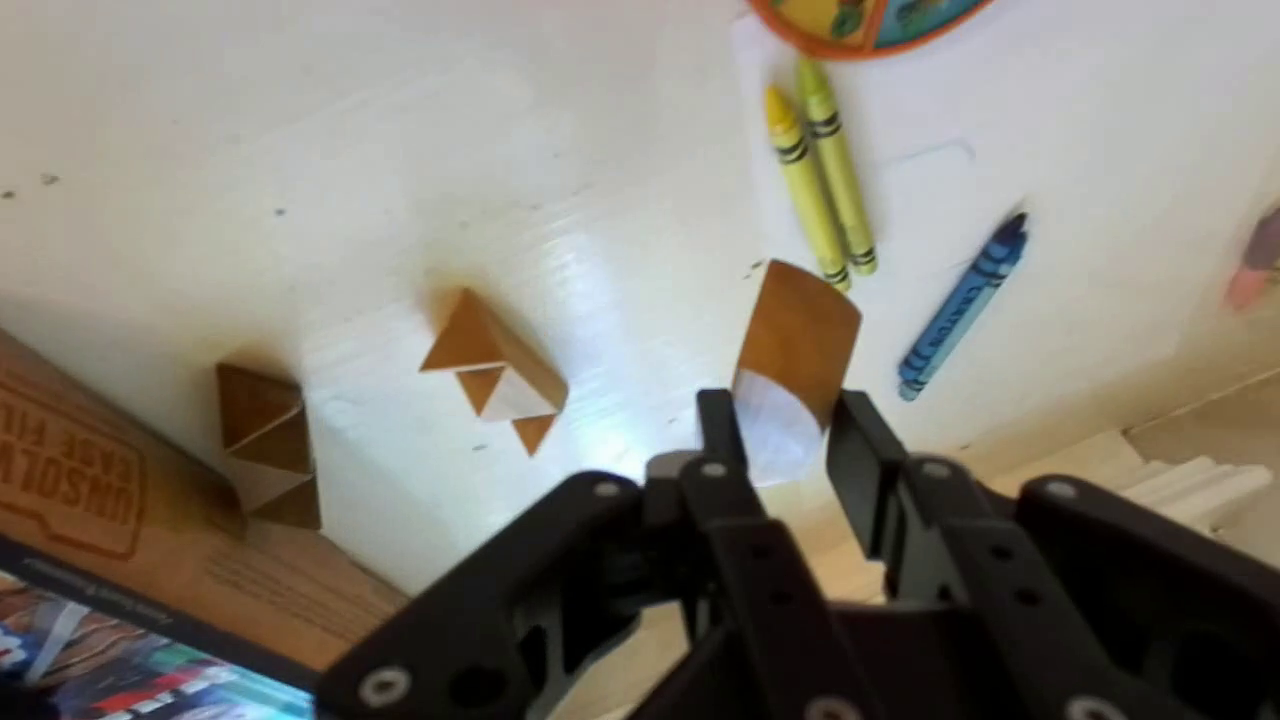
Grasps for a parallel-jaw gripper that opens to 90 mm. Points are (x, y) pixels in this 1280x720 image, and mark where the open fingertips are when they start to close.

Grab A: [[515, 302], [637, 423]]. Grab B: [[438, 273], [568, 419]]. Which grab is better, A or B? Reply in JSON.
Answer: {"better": "B", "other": "finger_hits_object"}

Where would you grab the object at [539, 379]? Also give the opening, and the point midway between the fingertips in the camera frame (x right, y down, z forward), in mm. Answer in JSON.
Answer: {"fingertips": [[447, 397], [557, 332]], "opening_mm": 42, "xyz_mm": [-46, 1, 234]}

